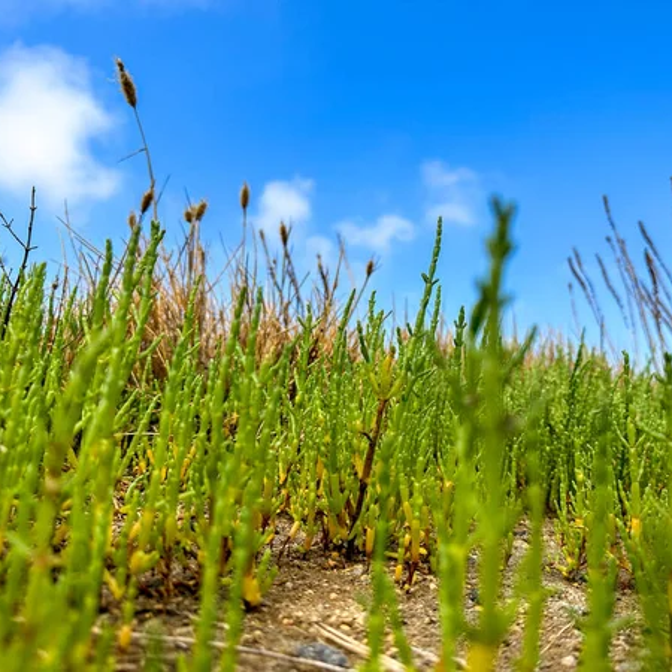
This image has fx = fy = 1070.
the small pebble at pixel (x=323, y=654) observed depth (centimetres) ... 39.5
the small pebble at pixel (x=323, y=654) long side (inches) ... 0.8
